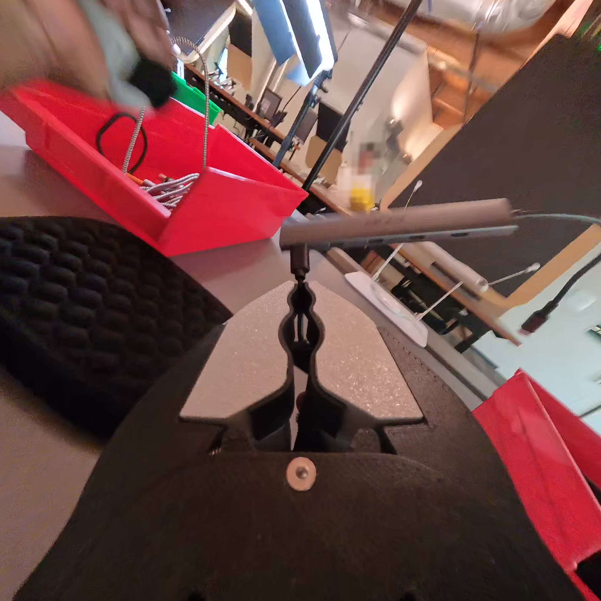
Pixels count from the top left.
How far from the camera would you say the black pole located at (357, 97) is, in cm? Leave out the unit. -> 141.8
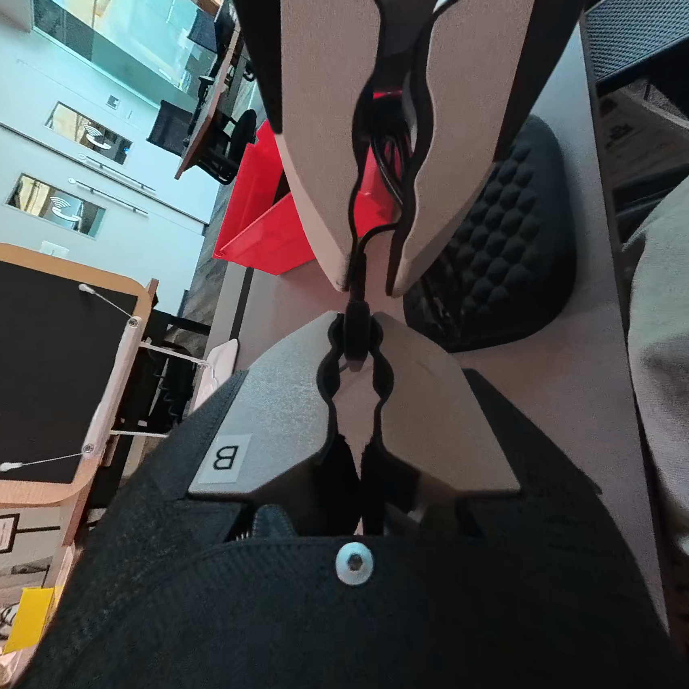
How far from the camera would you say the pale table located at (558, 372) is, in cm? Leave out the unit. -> 18.4
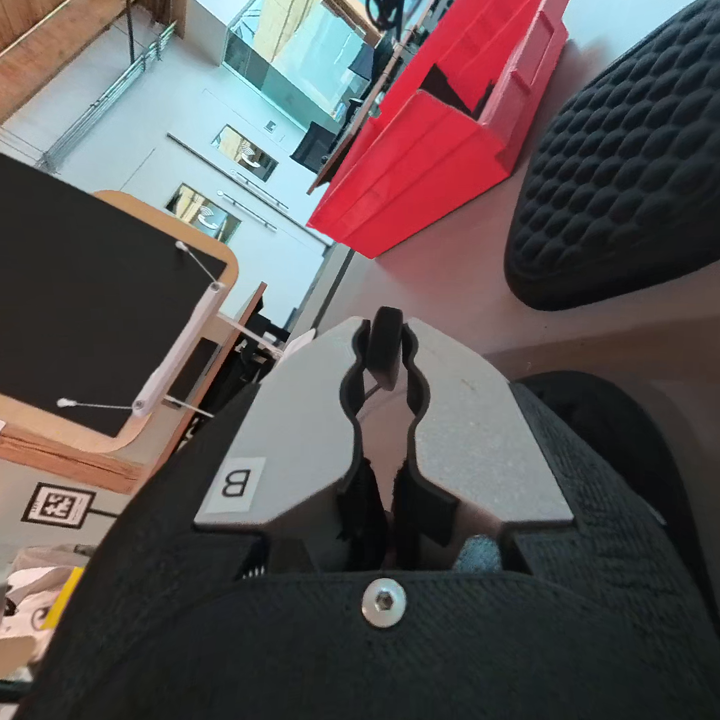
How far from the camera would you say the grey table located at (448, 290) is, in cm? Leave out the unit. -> 29.3
